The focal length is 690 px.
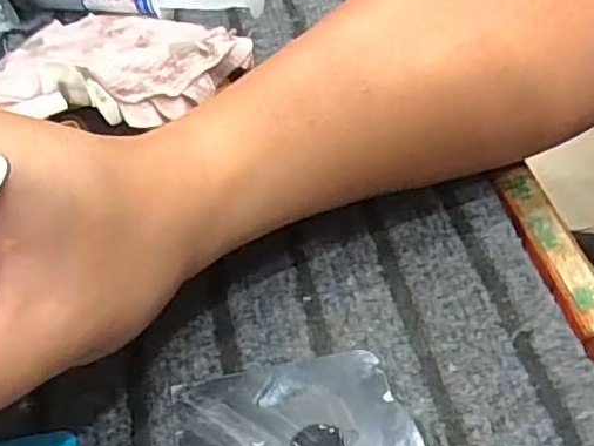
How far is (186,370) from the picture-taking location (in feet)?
0.823

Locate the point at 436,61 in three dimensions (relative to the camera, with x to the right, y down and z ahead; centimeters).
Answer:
(5.1, -6.0, 26.4)

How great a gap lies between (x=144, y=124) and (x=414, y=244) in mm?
126

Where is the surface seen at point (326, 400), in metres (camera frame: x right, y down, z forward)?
(0.010, 0.063, 0.238)

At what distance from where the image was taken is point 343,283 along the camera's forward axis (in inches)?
10.91

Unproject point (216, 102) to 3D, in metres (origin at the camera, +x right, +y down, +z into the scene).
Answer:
(-0.031, -0.045, 0.261)

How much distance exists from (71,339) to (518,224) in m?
0.194

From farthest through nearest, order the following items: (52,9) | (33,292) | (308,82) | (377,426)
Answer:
(52,9) → (308,82) → (377,426) → (33,292)

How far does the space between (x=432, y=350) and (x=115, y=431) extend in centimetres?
11.9

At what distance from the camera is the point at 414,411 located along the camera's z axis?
237 mm

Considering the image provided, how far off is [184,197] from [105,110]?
3.46 inches

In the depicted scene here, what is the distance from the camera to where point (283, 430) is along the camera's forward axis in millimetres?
231

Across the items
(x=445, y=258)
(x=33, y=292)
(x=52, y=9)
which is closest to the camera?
(x=33, y=292)

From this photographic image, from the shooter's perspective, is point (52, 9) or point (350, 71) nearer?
point (350, 71)

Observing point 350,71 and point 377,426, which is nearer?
point 377,426

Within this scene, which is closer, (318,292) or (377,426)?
(377,426)

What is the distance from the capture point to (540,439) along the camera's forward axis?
229mm

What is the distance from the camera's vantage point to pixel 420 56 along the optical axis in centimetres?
26.4

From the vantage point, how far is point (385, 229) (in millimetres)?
298

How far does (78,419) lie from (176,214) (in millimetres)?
85

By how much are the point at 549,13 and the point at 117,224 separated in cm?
18.4

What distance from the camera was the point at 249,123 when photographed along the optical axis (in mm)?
247

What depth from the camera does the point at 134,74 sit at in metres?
0.306
